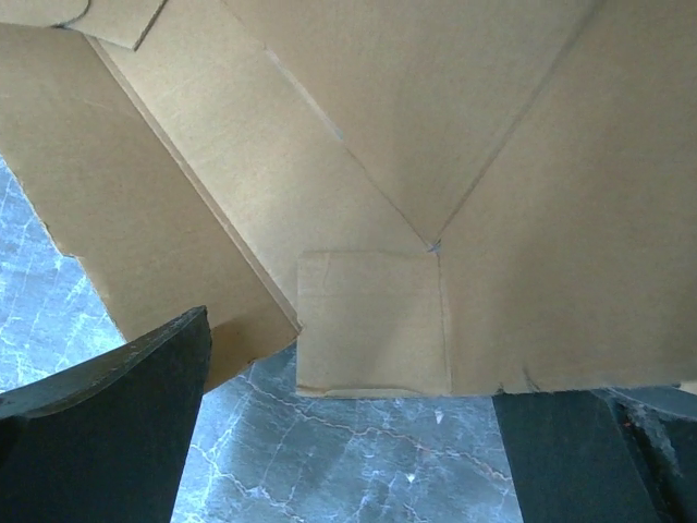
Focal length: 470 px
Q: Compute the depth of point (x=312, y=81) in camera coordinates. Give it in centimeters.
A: 19.9
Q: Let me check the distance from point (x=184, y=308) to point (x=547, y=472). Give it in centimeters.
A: 12.8
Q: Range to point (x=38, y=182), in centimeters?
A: 18.3
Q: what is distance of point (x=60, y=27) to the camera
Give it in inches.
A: 8.4
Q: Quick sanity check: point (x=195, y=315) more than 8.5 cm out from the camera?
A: yes
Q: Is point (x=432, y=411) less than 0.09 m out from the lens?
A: no
